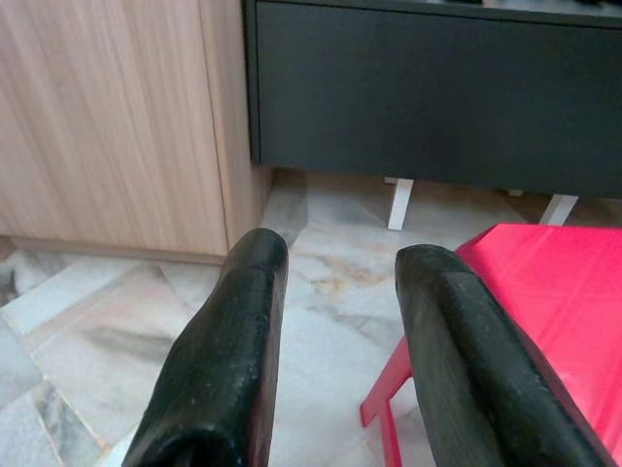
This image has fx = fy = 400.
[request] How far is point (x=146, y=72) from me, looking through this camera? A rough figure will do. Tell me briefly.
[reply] The estimated depth of point (x=146, y=72) from the camera is 0.59 meters.
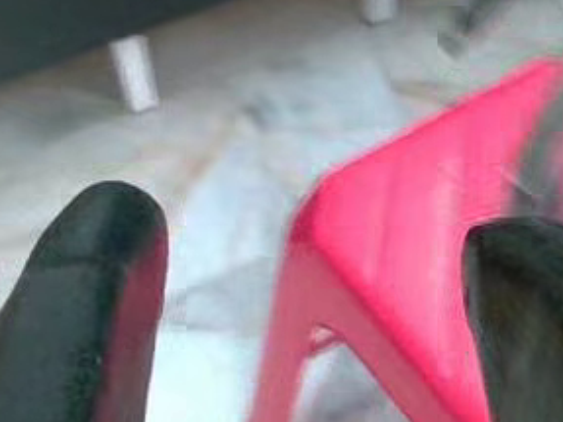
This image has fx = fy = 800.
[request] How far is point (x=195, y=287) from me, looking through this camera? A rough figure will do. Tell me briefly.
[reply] The estimated depth of point (x=195, y=287) from the camera is 0.94 meters.
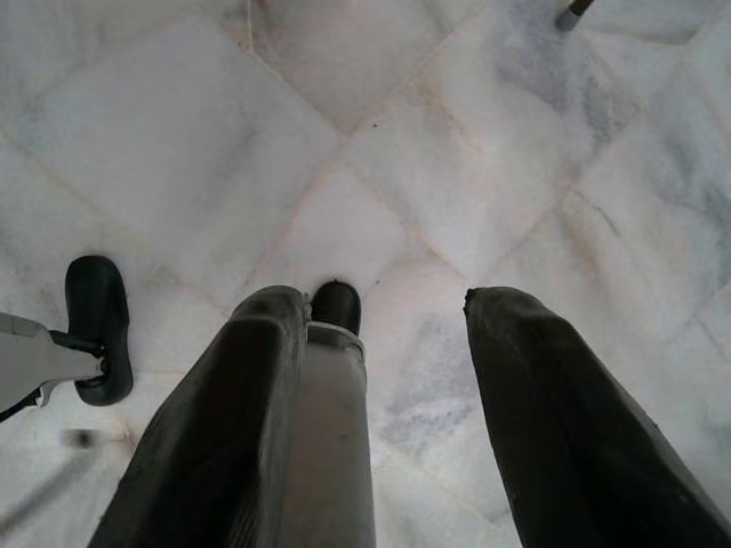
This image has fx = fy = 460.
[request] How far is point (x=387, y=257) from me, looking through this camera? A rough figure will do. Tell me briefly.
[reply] The estimated depth of point (x=387, y=257) from the camera is 0.63 meters.
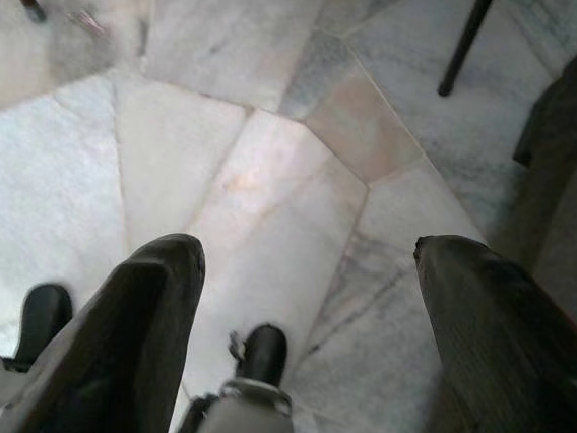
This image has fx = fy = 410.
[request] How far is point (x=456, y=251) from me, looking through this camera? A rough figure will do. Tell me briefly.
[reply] The estimated depth of point (x=456, y=251) from the camera is 0.09 meters.
